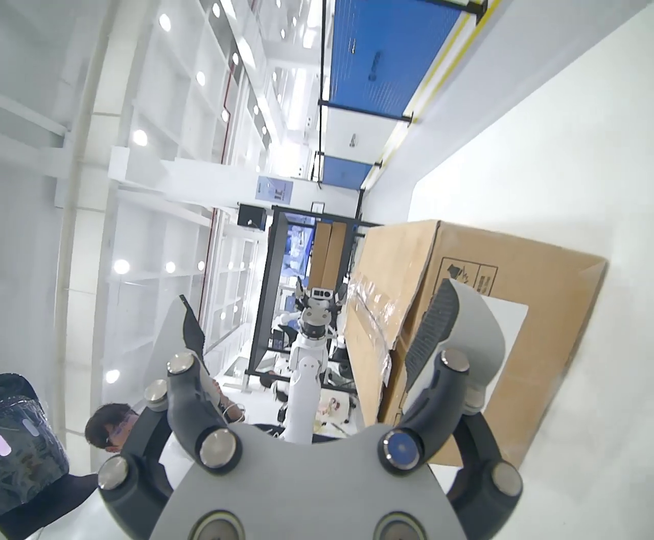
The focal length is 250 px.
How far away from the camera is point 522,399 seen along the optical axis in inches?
9.90

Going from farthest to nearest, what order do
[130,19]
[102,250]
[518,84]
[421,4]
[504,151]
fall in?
1. [102,250]
2. [130,19]
3. [421,4]
4. [518,84]
5. [504,151]

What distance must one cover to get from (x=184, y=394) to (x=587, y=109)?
15.93 inches

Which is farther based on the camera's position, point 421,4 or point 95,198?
point 95,198

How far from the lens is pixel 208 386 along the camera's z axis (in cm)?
7.7

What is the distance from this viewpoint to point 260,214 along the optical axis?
4510 millimetres

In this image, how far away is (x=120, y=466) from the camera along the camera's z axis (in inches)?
2.37

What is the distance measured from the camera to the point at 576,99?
24.0 cm

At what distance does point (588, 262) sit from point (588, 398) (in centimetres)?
12.4

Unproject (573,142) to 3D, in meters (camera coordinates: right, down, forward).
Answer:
(0.267, -0.138, 0.244)

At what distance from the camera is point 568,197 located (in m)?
0.25

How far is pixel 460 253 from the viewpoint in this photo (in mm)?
228

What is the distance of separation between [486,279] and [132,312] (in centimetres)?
541.8

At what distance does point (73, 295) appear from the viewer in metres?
3.52

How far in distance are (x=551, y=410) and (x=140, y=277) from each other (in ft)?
17.94

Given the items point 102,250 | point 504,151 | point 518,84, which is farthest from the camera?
point 102,250

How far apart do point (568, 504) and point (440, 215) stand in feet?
1.65

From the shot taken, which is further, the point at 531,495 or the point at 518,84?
the point at 518,84

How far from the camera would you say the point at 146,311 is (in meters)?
4.56

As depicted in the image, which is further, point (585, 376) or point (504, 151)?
point (504, 151)

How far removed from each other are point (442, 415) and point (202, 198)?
528.5 centimetres

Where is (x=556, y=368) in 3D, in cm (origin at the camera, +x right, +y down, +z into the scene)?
(23.7, 10.0, 24.2)

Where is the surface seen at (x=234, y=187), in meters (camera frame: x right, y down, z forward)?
(-1.704, -1.520, 4.594)
